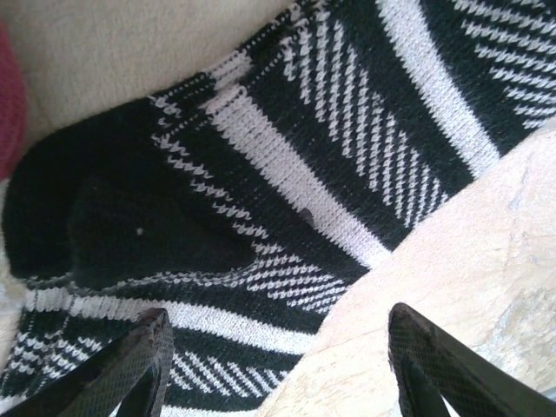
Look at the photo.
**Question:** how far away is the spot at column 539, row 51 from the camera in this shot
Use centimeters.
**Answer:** Approx. 8.8 centimeters.

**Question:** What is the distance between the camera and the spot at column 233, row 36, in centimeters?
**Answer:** Approx. 8.1 centimeters.

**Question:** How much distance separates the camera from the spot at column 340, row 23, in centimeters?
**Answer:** Approx. 7.6 centimeters.

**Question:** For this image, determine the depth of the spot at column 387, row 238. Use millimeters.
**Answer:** Approx. 113 millimeters.

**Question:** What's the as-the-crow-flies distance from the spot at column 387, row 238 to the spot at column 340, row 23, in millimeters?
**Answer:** Approx. 67 millimeters.

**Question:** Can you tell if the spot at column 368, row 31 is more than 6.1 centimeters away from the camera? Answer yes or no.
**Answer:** Yes.

